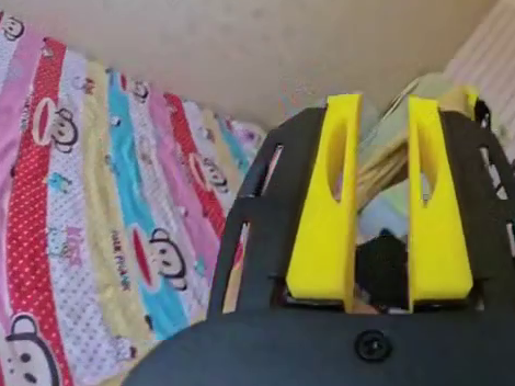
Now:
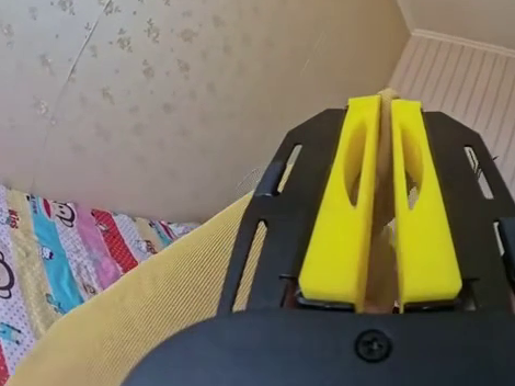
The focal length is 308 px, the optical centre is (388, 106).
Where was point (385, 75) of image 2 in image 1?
[465, 33]
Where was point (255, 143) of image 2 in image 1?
[330, 64]
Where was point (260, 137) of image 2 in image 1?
[336, 59]
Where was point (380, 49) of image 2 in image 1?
[468, 5]
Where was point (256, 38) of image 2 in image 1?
out of view
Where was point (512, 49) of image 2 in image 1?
out of view
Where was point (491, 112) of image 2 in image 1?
out of view
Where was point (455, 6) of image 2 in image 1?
out of view
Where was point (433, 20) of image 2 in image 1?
out of view
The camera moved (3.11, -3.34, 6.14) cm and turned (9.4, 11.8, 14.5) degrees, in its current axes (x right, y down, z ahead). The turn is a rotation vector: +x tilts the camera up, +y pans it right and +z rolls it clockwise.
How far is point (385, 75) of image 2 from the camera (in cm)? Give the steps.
Match in image 1: (465, 33)
Lens distortion: small
Corrected for the turn = (465, 33) rotated by (-9.4, -11.8, -14.5) degrees = (386, 77)
Shift in y = 77 - 75 = 2 px, too small to triangulate
Estimated depth ≈ 296.5 cm
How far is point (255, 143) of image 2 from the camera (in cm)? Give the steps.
Match in image 1: (330, 64)
Lens distortion: too large to triangulate
Estimated depth ≈ 172.7 cm
